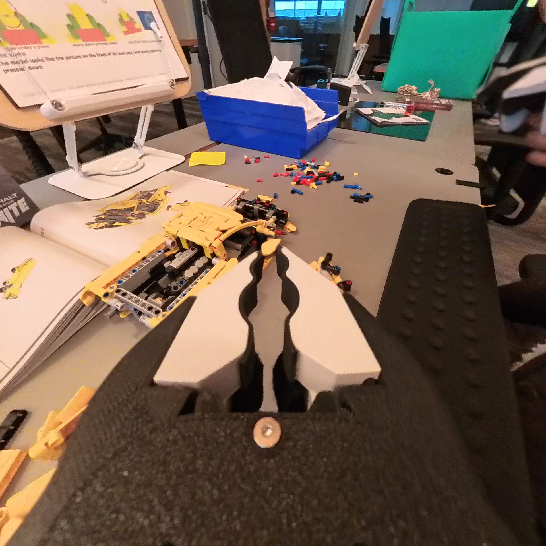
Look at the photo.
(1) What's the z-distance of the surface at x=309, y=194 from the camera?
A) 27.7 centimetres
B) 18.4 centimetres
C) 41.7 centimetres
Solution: C
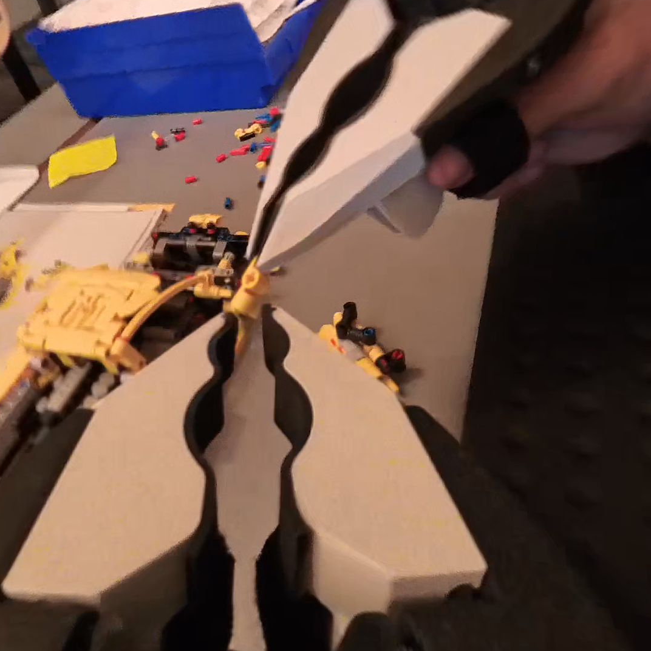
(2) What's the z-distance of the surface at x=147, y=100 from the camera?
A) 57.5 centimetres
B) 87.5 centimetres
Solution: A
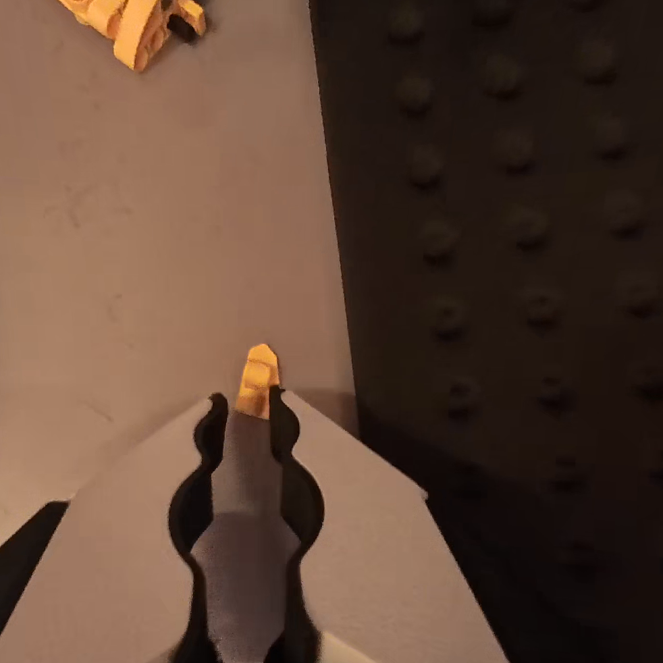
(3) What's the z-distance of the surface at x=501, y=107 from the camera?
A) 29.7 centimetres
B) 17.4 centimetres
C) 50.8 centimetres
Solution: B
